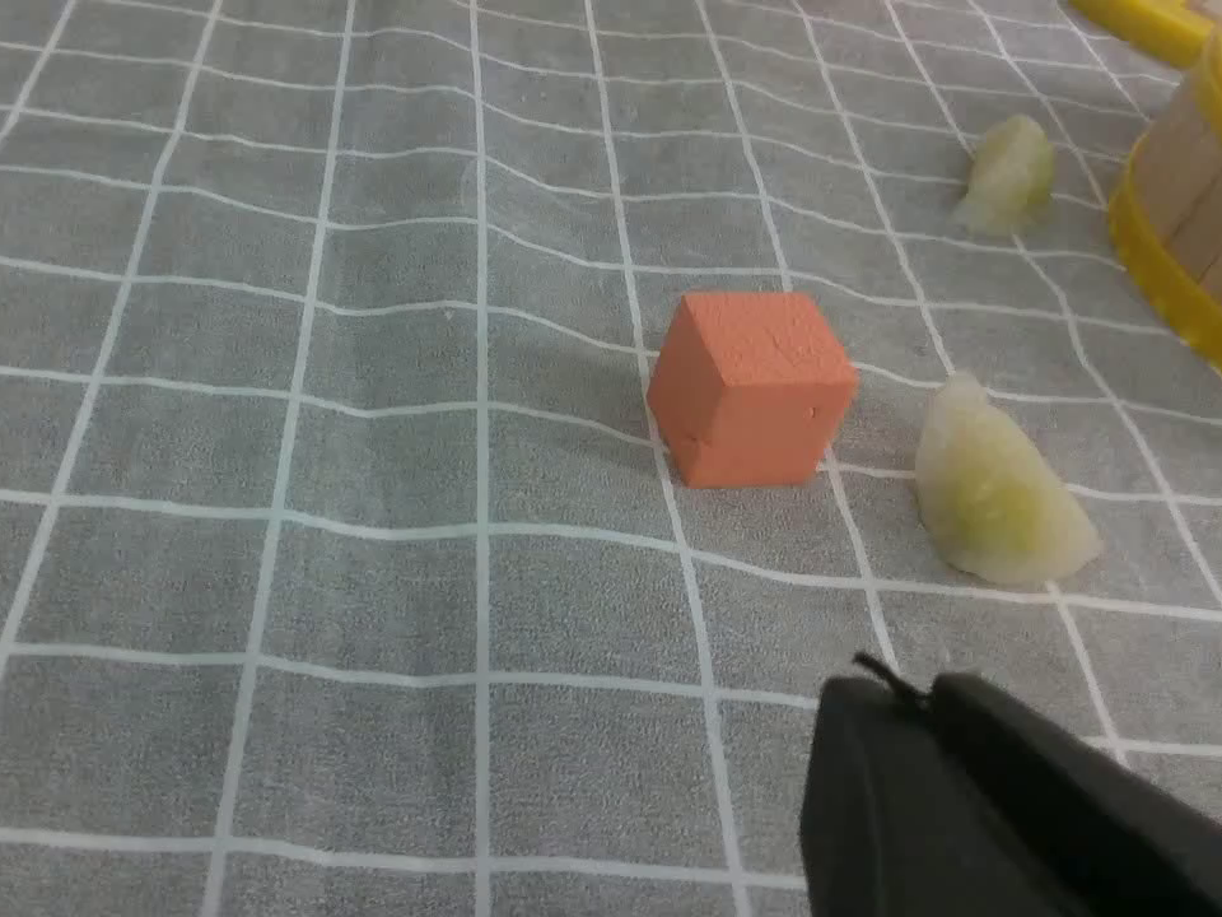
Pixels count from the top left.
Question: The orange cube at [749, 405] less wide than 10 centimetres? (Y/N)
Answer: Y

